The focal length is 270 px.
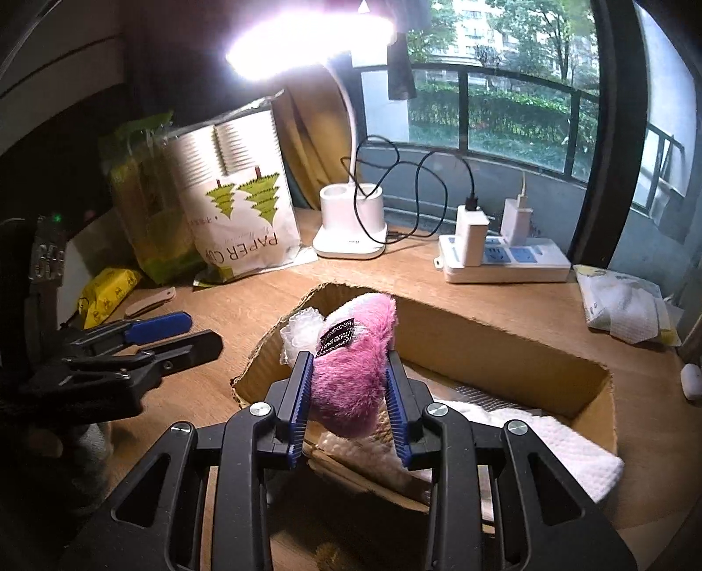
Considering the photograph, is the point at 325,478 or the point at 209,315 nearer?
the point at 325,478

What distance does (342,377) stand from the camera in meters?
0.102

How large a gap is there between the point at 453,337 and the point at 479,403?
63 mm

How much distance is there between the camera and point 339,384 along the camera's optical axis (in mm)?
101

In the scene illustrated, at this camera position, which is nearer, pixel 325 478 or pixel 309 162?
pixel 325 478

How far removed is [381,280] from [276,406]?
0.265m

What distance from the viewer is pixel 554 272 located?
0.281 metres

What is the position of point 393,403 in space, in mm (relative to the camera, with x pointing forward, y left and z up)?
(89, -17, -42)

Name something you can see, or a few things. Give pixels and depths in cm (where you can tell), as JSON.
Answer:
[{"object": "folded white packet", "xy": [622, 302]}, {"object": "white power strip", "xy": [504, 263], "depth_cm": 29.3}, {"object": "lit white desk lamp", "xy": [351, 224], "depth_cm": 37.7}, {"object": "white towel-like cloth", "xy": [539, 434]}, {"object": "cardboard box", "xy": [496, 346], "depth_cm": 17.7}]

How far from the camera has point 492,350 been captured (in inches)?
7.09

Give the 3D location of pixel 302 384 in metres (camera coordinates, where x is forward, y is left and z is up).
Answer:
(0.095, 0.017, -0.037)

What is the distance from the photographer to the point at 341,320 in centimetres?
12.3

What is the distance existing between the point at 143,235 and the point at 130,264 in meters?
0.093

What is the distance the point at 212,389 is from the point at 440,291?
10.83 inches

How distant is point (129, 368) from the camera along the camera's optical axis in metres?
0.098

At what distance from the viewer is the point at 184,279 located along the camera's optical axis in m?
0.375

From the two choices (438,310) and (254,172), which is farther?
(254,172)

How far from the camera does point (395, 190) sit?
1.412 feet
